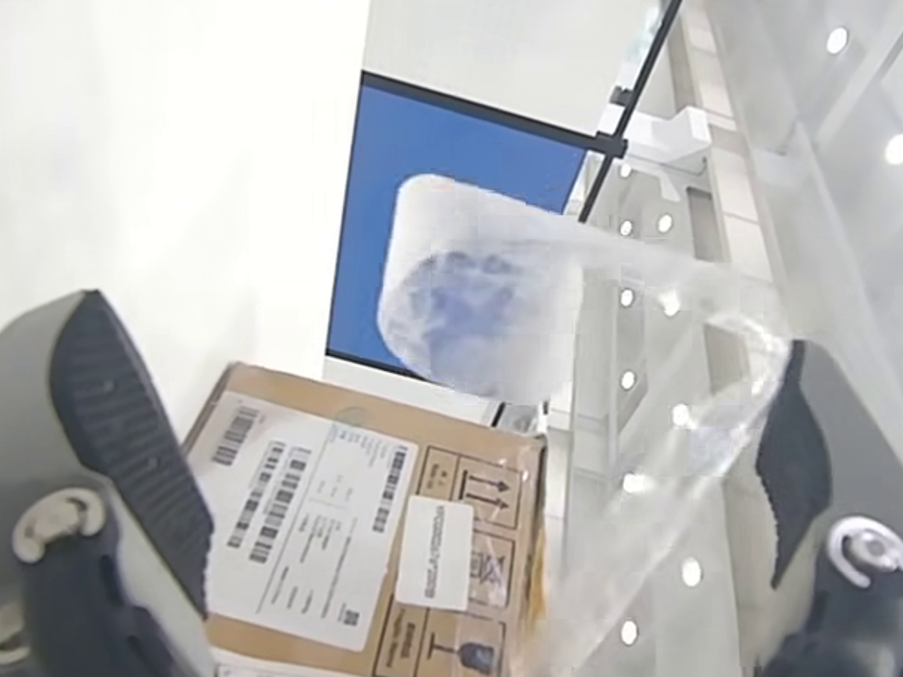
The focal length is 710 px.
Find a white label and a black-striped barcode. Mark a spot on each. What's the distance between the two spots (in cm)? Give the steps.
White label: at (437, 530), depth ≈ 30.6 cm
Black-striped barcode: at (299, 455), depth ≈ 31.5 cm
Difference in the image plane ≈ 6.9 cm
Depth difference = 31.5 - 30.6 = 0.9 cm
Total distance = √(difference in the image plane² + depth difference²) = √(6.9² + 0.9²) = 7.0 cm
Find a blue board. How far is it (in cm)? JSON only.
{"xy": [404, 138], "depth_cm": 265.1}
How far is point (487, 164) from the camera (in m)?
2.660
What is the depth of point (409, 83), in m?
2.500
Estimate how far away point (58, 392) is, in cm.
8.8
